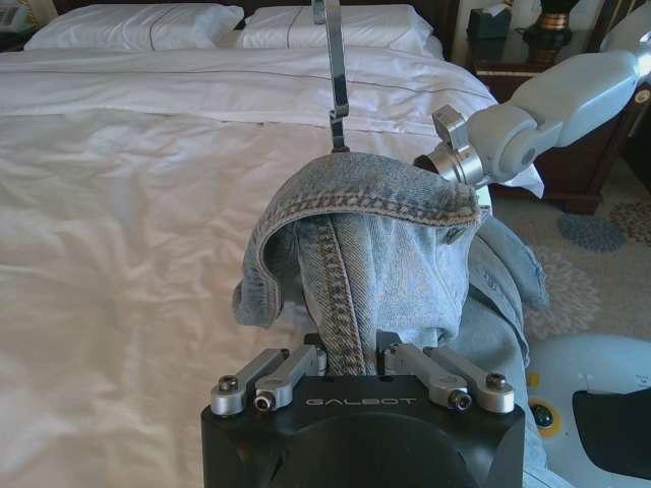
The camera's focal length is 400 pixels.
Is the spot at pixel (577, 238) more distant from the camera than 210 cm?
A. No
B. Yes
A
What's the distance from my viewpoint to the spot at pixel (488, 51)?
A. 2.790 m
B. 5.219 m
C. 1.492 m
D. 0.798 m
C
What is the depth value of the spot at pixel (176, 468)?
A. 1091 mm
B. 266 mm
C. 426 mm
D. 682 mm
C
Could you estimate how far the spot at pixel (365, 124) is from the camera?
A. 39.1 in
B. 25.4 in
A
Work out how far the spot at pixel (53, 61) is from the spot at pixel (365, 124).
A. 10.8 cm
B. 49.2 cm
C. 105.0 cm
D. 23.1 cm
C
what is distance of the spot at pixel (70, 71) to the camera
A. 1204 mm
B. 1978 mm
A
